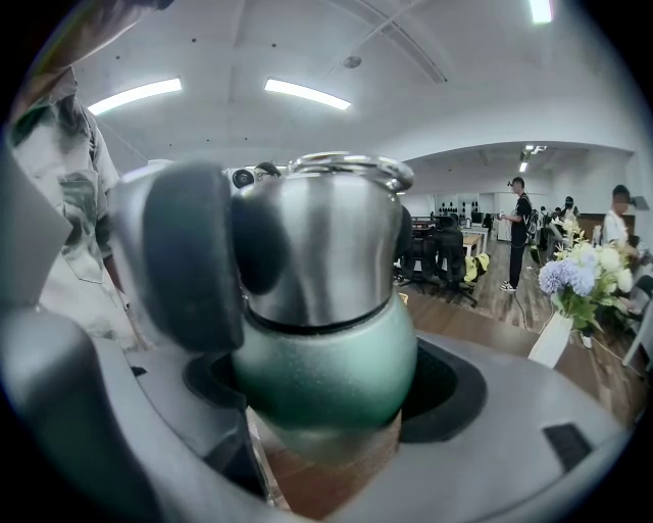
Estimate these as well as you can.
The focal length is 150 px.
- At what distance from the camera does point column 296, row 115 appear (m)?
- 2.770 meters
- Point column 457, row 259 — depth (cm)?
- 143.0 centimeters
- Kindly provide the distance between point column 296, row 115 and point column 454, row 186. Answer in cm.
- 598.6 centimeters
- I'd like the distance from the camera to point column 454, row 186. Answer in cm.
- 471.4 centimeters
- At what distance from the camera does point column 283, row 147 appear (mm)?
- 4217 millimeters
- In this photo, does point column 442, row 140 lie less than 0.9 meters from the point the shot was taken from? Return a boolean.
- False
